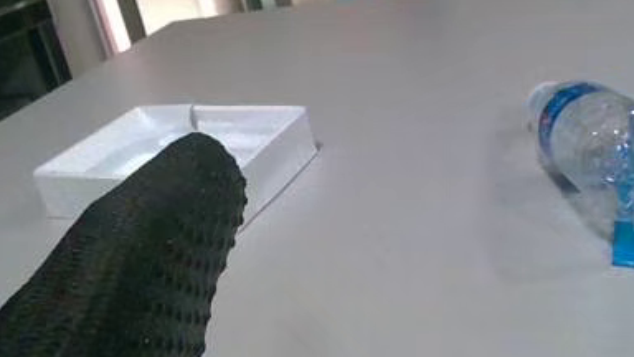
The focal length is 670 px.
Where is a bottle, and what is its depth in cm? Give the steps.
Location: (600, 136)
Edge pixels: (584, 189), (621, 95)
Size in pixels = sqrt((621 - 584)^2 + (189 - 95)^2) = 101 px
True size ≈ 4.8 cm
Depth = focal length * true size / size in pixels = 670 * 4.8 / 101 = 31.8 cm
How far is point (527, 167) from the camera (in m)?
0.404
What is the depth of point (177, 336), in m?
0.076
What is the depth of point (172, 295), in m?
0.074
